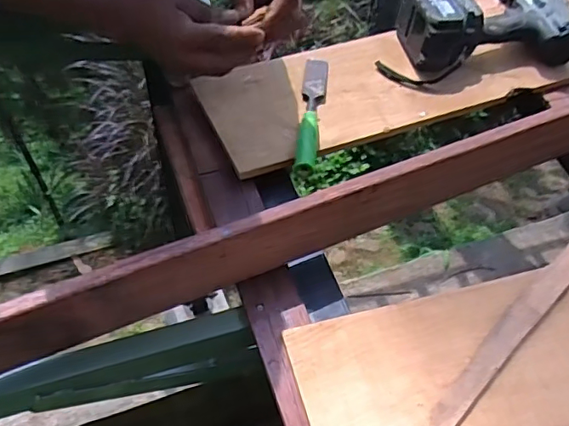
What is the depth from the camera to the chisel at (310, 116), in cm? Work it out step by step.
Edges: (317, 59), (305, 166)
Actual span parallel to the image plane ≈ 14.4 cm
Span in pixels = sqrt((317 - 305)^2 + (166 - 59)^2) = 108 px
Focal length ≈ 540 px
Distance = focal length * actual span / span in pixels = 540 * 14.4 / 108 = 72.0 cm
